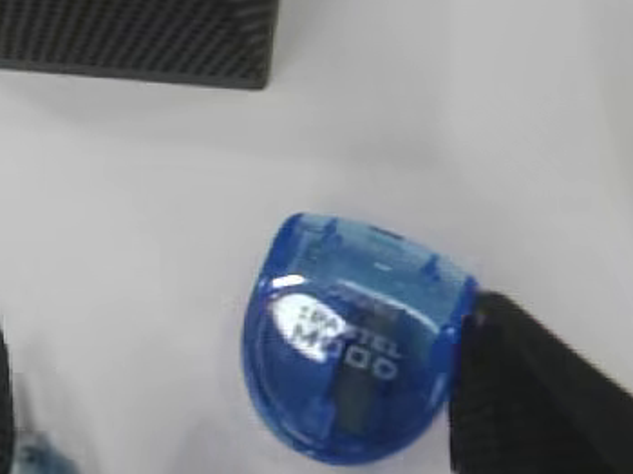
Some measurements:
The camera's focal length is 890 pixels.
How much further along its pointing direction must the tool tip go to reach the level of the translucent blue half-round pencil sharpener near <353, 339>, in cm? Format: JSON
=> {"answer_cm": 2.2}
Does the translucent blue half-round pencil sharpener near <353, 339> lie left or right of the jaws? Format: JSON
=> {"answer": "right"}
